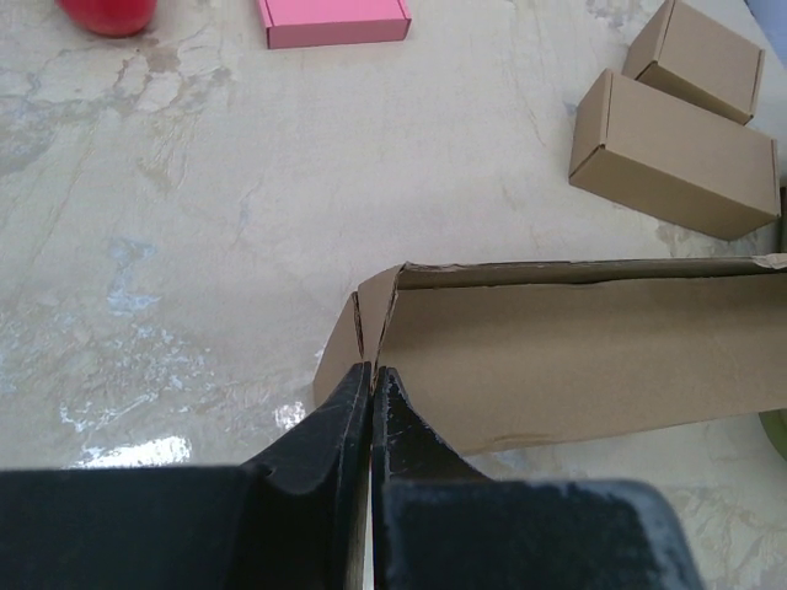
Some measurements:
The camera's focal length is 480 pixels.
Would a gripper entering from the left border of the photo reach the cardboard at <652, 153> sooner than one entering from the right border? Return JSON.
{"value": "no"}
Which half of a non-mirrored copy of this photo contains the cardboard at <652, 153>, right or left? Return JSON.
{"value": "right"}
